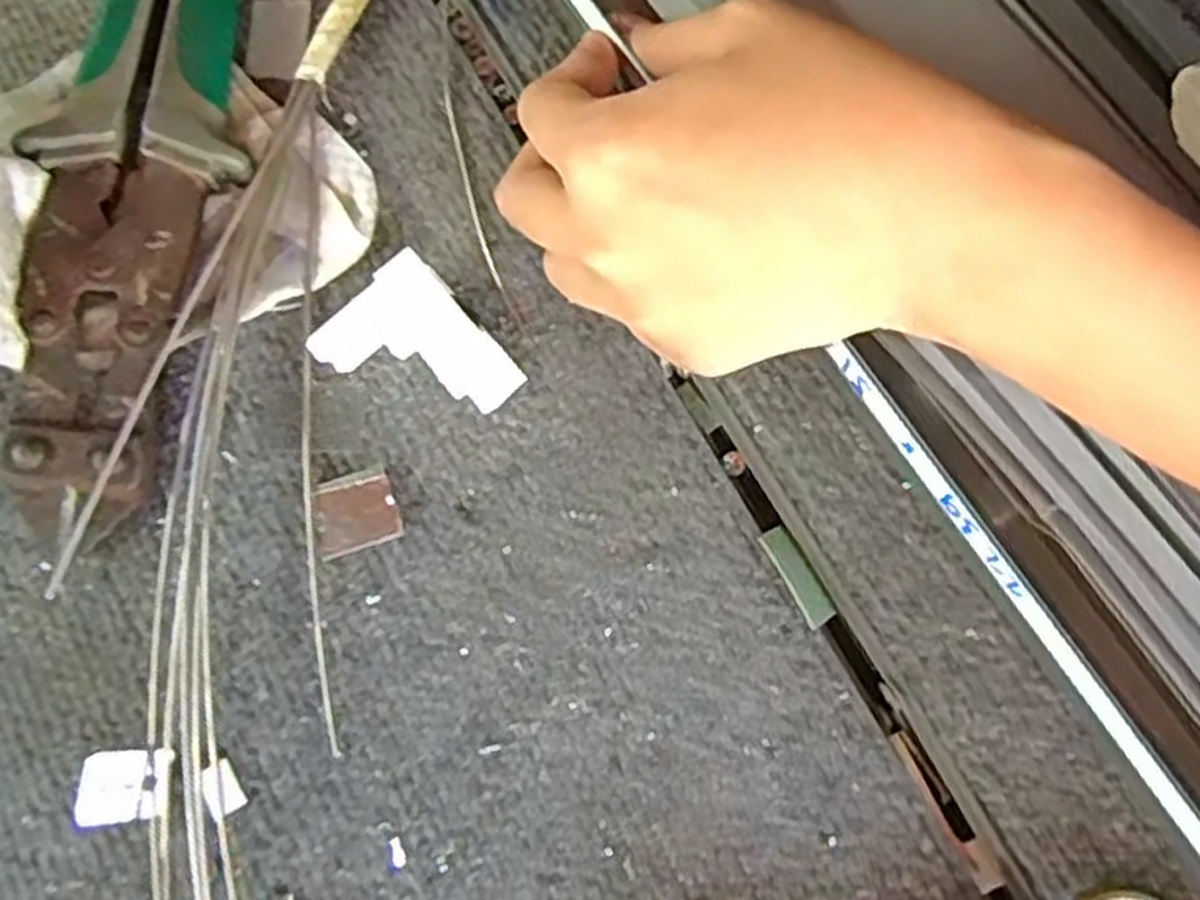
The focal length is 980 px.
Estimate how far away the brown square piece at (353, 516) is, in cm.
26.0
